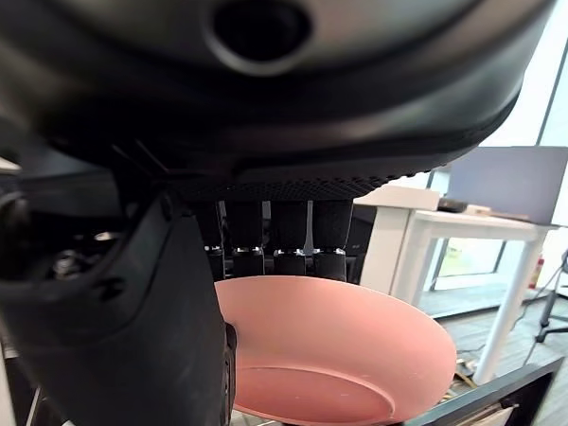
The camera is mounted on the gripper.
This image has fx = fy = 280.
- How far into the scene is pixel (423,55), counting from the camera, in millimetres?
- It's roughly 50 millimetres from the lens.
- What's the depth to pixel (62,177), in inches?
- I'd say 2 inches.
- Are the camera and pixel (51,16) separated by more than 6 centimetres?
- No.
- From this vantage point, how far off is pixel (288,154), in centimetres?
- Its depth is about 6 centimetres.
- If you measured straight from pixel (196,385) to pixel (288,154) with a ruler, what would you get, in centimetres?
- Estimated: 6 centimetres.
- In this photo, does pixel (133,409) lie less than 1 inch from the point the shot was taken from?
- No.
